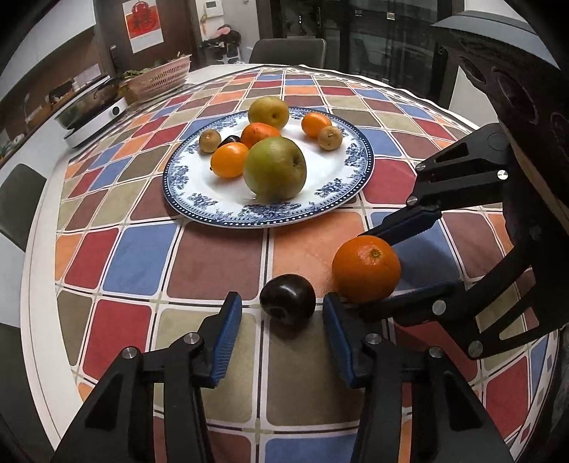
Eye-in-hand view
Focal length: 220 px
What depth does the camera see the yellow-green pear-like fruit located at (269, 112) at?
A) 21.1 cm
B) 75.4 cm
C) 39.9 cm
A) 21.1 cm
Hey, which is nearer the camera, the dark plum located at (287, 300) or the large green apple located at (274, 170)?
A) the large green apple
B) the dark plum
B) the dark plum
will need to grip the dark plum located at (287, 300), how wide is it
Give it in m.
0.029 m
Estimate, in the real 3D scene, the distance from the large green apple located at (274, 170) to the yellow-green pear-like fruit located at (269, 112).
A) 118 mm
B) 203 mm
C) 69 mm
A) 118 mm
